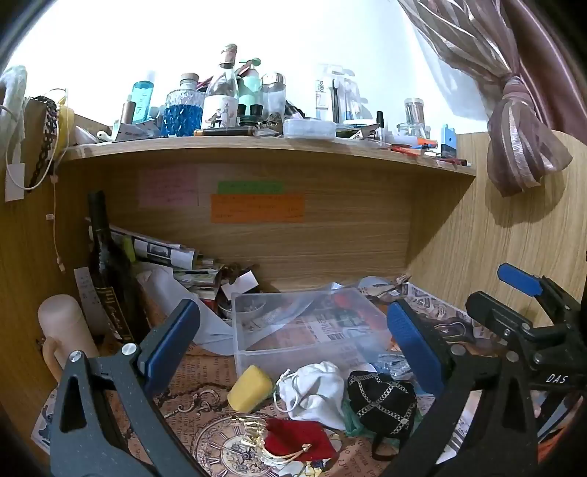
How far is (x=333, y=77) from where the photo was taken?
15.95 inches

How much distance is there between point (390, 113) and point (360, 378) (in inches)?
24.58

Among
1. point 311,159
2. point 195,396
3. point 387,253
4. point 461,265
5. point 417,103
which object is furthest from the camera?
point 387,253

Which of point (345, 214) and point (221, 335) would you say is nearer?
point (221, 335)

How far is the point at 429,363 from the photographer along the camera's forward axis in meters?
0.06

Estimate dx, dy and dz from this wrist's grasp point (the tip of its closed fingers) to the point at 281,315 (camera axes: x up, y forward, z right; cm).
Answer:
(-12.8, 31.6, -2.5)

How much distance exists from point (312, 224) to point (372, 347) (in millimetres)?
306

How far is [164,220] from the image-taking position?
443 mm

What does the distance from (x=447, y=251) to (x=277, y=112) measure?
476mm

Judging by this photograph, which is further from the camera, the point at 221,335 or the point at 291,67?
the point at 291,67

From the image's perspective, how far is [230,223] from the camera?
18.98 inches

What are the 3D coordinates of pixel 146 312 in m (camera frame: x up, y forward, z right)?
(-0.120, 0.291, -0.236)

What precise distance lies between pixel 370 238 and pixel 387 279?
0.15m

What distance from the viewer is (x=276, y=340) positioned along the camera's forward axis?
38.9 cm

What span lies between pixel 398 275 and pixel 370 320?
0.29m

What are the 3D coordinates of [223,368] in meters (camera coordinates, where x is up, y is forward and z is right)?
(-0.212, 0.306, -0.113)

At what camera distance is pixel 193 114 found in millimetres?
264

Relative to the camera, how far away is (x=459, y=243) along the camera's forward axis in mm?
410

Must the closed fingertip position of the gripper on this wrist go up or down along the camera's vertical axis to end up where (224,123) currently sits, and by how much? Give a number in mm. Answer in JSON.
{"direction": "up", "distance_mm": 188}

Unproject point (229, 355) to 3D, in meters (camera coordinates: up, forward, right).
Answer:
(-0.202, 0.336, -0.109)

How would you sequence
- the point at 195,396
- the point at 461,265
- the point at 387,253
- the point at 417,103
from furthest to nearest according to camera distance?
the point at 387,253 → the point at 417,103 → the point at 461,265 → the point at 195,396

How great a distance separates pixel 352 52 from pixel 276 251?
0.59 metres

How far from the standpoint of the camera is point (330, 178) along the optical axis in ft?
1.66

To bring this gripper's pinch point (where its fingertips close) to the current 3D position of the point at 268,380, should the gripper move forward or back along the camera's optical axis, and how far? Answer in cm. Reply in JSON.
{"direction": "forward", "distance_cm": 10.8}

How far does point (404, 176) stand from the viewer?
0.55 meters

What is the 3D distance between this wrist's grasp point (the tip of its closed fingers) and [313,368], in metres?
0.19

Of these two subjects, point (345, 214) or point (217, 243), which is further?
point (345, 214)
